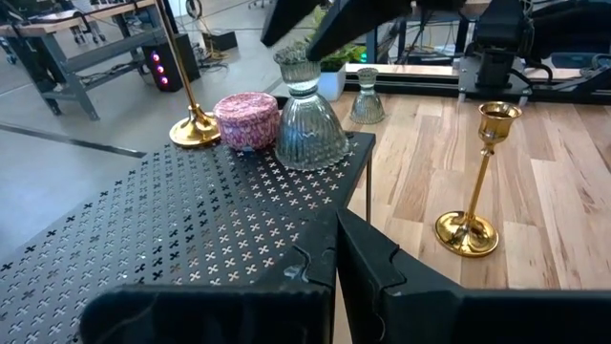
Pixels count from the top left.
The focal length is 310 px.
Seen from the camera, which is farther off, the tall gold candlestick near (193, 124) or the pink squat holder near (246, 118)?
The tall gold candlestick sits farther back.
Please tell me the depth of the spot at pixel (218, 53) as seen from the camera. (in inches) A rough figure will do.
Approximately 174 inches.
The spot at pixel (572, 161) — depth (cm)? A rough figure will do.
That's 45 centimeters.
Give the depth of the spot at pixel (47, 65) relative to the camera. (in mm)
About 2983 millimeters.
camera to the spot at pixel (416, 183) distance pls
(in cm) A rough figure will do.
Estimated at 45 centimeters.
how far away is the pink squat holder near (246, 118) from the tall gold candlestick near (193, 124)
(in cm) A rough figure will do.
About 9 centimeters apart.
